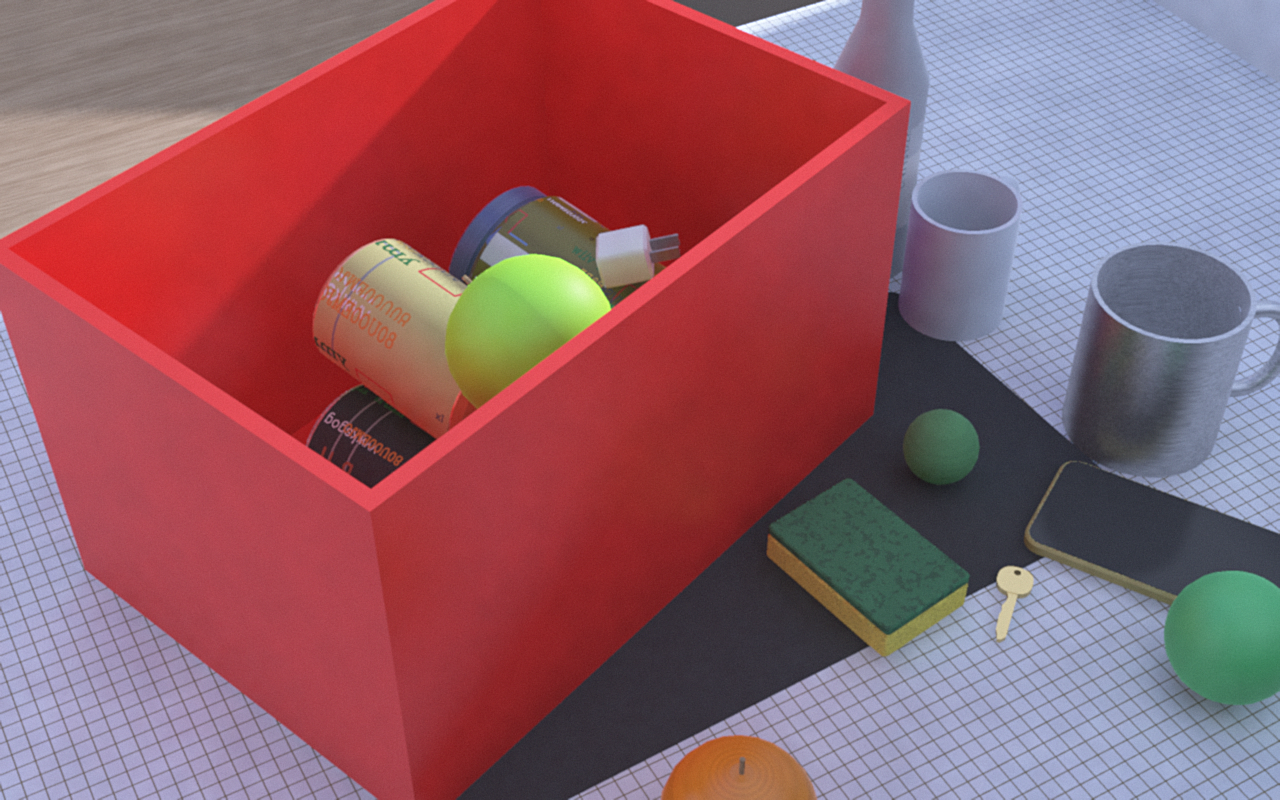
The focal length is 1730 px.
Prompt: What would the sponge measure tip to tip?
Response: 9.7 centimeters.

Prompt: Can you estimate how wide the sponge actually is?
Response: 6.5 centimeters.

